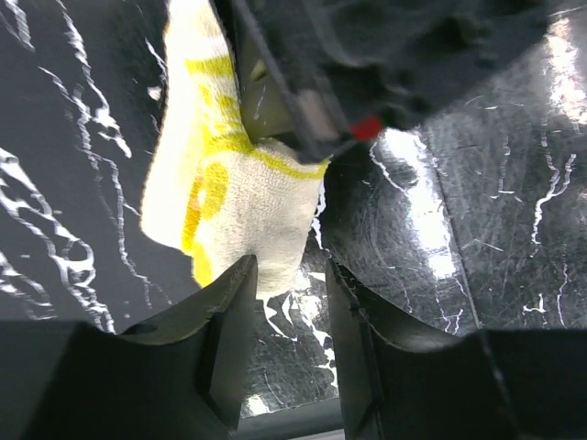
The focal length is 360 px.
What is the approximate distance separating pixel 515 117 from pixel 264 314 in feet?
0.518

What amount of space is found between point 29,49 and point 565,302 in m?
0.296

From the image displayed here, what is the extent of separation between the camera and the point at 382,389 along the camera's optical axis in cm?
6.1

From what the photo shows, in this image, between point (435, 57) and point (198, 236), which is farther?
point (198, 236)

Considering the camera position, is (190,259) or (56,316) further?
(56,316)

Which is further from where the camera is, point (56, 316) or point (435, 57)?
point (56, 316)

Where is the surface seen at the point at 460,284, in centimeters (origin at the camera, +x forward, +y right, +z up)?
(18.1, 8.5, -3.1)

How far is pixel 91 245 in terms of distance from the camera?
0.205 metres

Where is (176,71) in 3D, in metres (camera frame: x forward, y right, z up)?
(0.144, -0.048, 0.062)

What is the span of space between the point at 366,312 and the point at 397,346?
0.029 meters

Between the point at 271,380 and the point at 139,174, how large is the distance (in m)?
0.141

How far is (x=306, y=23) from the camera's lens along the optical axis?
52 mm

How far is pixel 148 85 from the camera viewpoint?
0.173m

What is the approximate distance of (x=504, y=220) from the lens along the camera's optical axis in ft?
0.554

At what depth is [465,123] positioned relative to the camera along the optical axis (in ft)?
0.522

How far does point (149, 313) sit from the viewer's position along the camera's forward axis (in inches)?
8.40

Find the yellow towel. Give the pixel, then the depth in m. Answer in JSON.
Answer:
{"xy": [230, 193], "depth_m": 0.145}

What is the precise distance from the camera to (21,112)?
0.613ft
